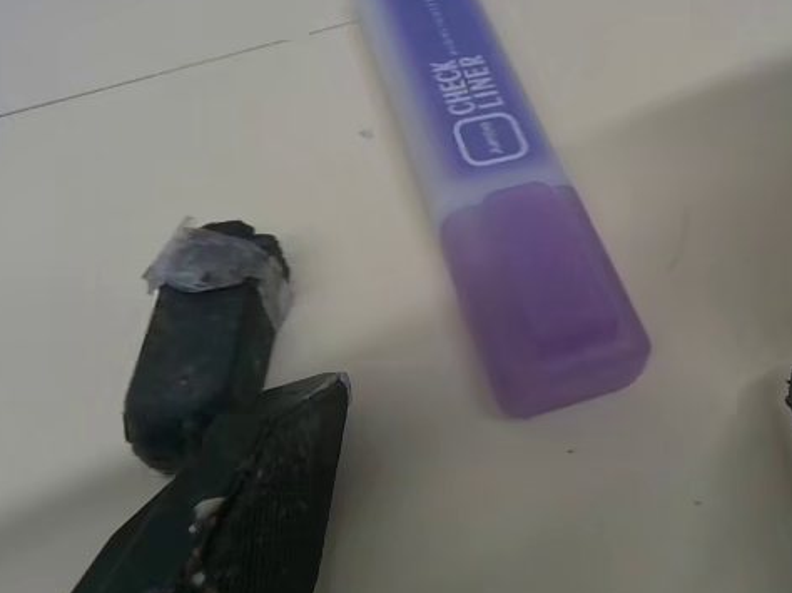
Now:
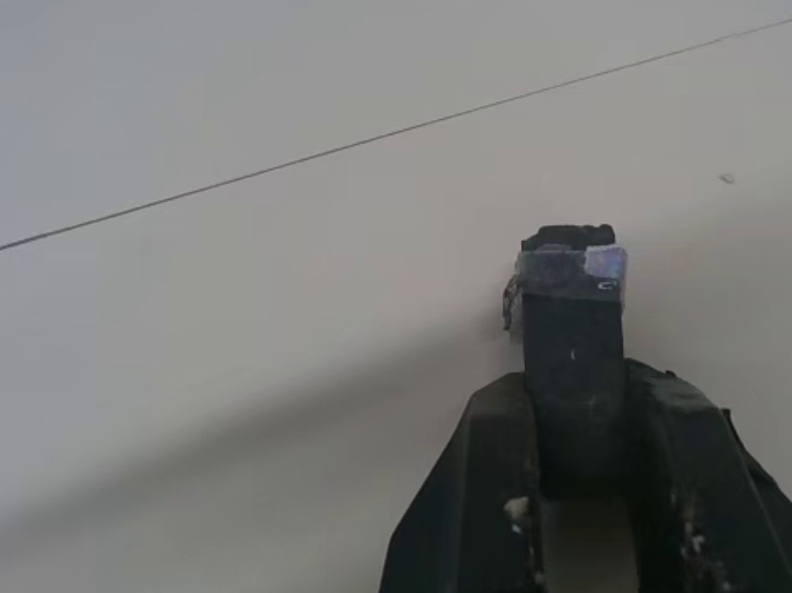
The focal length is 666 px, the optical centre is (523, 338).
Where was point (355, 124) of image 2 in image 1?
[15, 106]
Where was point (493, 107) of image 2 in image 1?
[160, 86]
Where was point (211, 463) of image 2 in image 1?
out of view
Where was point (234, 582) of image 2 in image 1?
out of view
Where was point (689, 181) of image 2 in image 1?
[335, 142]
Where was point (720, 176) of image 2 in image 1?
[365, 136]
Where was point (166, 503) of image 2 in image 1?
out of view
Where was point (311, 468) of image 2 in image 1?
out of view
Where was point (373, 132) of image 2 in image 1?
[34, 113]
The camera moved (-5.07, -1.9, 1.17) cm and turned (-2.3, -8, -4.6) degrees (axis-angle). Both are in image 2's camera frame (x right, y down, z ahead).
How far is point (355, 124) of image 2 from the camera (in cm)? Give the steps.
Same point in image 1: (15, 106)
Lens distortion: too large to triangulate
Estimated depth ≈ 14.8 cm
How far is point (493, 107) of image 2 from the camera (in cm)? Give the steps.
Same point in image 1: (160, 86)
Lens distortion: small
Without the rotation = (160, 86) rotated by (2.3, 8, 4.6) degrees = (289, 48)
Parallax in x = 289 - 493 = -204 px
Pixels from centre = 289 - 523 = -234 px
Depth = (focal length × move right - pixels from centre × move ahead) / parallax = (666 × (-5.07) - (-234) × 1.17) / (-204) = (-3376.62 - (-273.78)) / (-204) = -3102.84 / (-204) = 15.2 cm
